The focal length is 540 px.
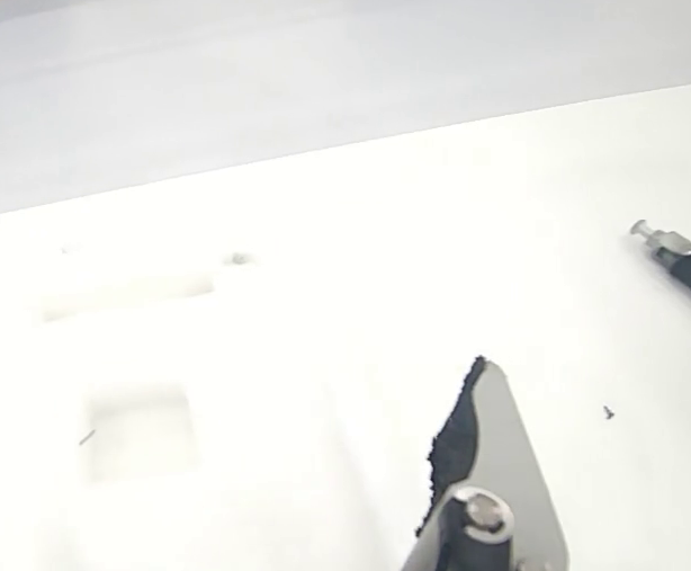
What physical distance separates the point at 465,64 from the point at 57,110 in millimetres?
1272

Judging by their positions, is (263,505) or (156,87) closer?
(263,505)

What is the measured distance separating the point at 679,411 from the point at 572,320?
0.07m

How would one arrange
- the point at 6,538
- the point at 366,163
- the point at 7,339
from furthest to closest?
the point at 366,163 > the point at 7,339 > the point at 6,538

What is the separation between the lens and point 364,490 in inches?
8.14

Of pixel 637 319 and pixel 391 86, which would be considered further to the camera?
pixel 391 86

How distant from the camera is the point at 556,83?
175.5cm

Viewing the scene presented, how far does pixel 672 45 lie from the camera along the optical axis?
193.2 centimetres

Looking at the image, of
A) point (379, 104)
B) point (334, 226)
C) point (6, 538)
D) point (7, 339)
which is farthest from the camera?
point (379, 104)

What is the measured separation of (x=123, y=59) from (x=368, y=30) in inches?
33.24

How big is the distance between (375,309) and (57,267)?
0.592 feet

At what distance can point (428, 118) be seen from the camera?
1619 millimetres

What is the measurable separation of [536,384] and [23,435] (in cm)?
24.9

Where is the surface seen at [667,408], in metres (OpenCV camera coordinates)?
(0.152, 0.059, 0.296)

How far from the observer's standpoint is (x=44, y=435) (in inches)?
8.14

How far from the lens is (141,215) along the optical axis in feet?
0.99

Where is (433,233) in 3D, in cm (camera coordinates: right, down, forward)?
(5.3, -3.2, 36.9)

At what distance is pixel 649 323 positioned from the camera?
1.091ft

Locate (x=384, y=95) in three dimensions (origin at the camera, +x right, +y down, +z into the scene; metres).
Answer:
(0.105, -0.548, 1.690)

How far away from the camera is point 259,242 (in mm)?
295

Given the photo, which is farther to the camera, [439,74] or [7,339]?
[439,74]

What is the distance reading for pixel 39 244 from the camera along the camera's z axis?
277mm

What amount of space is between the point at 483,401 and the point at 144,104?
1770 millimetres
